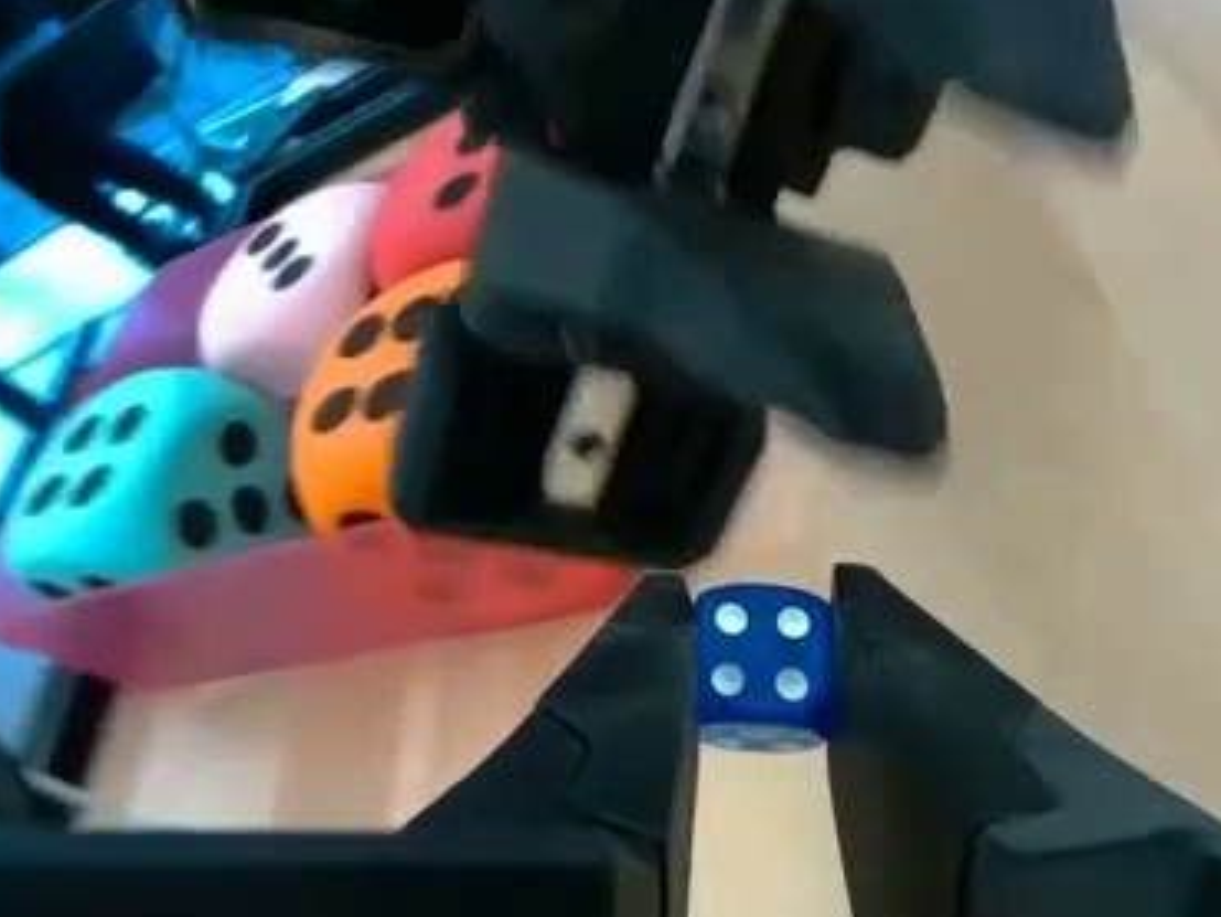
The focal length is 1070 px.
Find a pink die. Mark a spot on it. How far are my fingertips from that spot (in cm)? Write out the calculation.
Where the fingertips would meet: at (728, 621), depth ≈ 11.0 cm
Pink die: at (292, 286), depth ≈ 37.3 cm
Forward = object depth - fingertip depth = 37.3 - 11.0 = 26.3 cm
Right of the fingertips ≈ -12.7 cm
Down from the fingertips ≈ -7.1 cm
Total distance = sqrt(forward^2 + right^2 + down^2) = sqrt(26.3^2 + (-12.7)^2 + (-7.1)^2) = 30.1 cm
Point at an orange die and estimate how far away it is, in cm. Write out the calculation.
Pixel: (359, 388)
Edges: (319, 532), (398, 286)
Apparent size = sqrt((398 - 319)^2 + (532 - 286)^2) = 258 px
Physical size ≈ 8.0 cm
Depth = focal length * physical size / apparent size = 1070 * 8.0 / 258 = 33.2 cm
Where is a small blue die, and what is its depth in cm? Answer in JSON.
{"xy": [769, 676], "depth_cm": 9.5}
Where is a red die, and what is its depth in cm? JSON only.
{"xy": [431, 213], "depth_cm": 35.4}
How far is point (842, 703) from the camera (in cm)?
8.7
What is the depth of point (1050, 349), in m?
0.303
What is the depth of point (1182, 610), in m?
0.240
